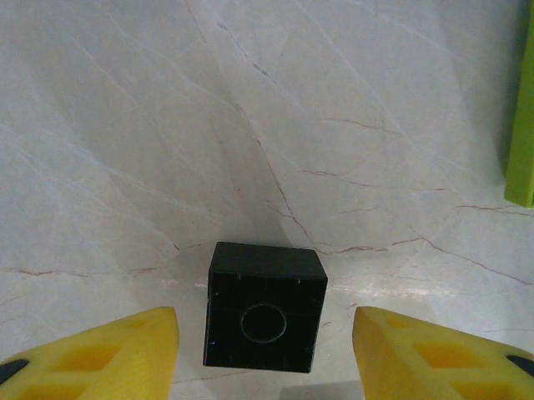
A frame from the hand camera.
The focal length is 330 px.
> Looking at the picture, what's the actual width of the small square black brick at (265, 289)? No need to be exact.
Approximately 3 cm.
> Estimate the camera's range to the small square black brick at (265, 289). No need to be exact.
It's about 9 cm away.
